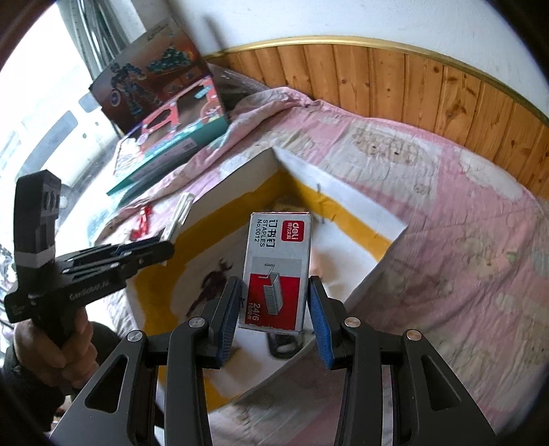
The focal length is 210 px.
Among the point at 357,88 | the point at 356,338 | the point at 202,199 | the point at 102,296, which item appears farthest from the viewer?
the point at 357,88

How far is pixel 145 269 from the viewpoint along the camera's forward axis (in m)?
0.280

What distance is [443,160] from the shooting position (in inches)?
13.72

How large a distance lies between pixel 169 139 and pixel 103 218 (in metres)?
0.335

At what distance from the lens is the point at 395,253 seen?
0.950ft

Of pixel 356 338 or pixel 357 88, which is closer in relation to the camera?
pixel 356 338

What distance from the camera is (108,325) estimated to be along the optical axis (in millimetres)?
345

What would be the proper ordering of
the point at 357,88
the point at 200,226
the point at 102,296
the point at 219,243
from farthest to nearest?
the point at 357,88, the point at 219,243, the point at 200,226, the point at 102,296

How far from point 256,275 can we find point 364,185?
1.102ft

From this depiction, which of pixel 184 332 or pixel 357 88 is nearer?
pixel 184 332

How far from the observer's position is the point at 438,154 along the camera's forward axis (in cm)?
35.8

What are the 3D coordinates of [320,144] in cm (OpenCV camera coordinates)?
(11.6, -19.6, 46.7)

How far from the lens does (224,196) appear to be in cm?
30.4

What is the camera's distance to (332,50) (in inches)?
14.89

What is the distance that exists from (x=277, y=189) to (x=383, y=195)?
0.647 feet

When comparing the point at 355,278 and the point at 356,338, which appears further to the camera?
the point at 355,278

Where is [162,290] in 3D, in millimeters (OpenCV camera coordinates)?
(-186, 108, 315)

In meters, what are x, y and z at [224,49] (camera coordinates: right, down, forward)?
(-0.174, -0.653, 0.559)

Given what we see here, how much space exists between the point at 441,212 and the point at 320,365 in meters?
0.331

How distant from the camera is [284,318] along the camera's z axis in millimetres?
106

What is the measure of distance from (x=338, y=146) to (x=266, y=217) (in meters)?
0.404

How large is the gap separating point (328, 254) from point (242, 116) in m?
0.445

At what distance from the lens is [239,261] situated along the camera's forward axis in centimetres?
34.4
